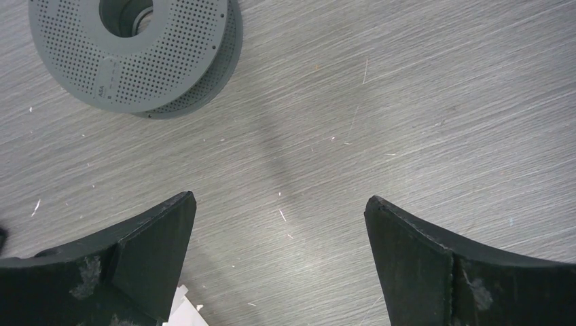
Prompt: Estimate how far from the lens the spool at (136, 54) is. Answer in centimetres. Number only. If something is missing from the image, reply "null".
Response: 27.9

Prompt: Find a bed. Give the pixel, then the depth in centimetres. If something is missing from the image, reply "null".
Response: null

